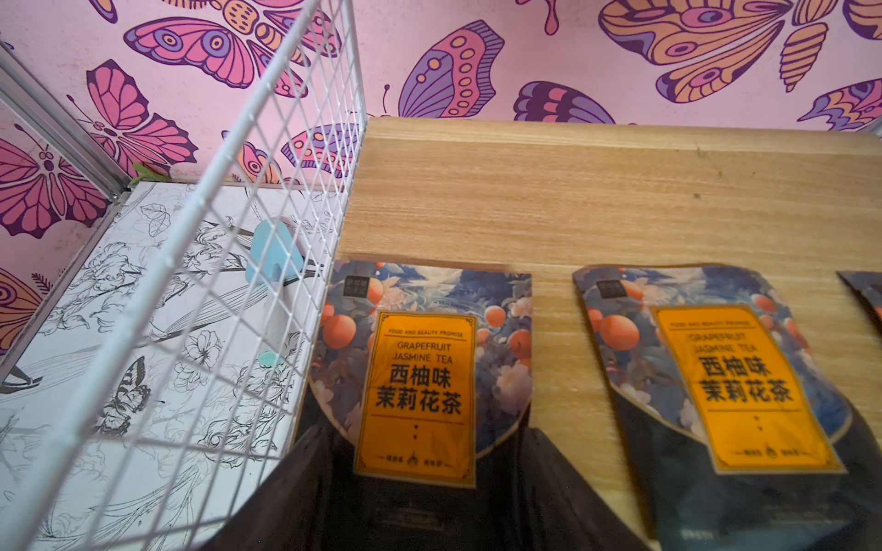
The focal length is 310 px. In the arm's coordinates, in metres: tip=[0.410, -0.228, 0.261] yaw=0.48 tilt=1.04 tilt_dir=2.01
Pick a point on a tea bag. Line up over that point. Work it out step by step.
Tea bag: at (419, 362)
Going straight down, the gripper lands at: (427, 444)
Error right in the image ≈ -0.003 m
Error up in the image ≈ 0.022 m
Image right, in the arm's axes = (cos(yaw), sin(yaw)) = (cos(0.48), sin(0.48)) = (0.887, 0.462)
Image up, in the arm's axes = (-sin(yaw), cos(yaw)) = (-0.462, 0.887)
Move = error right × image right + error up × image up = -0.003 × (0.887, 0.462) + 0.022 × (-0.462, 0.887) = (-0.013, 0.018) m
Target = tip + move = (0.410, -0.228) + (-0.013, 0.018) = (0.397, -0.210) m
Distance to move = √((-0.013)² + 0.018²) = 0.022 m
Lined up before the move (within 0.02 m)? 0.022 ≥ 0.02, so no
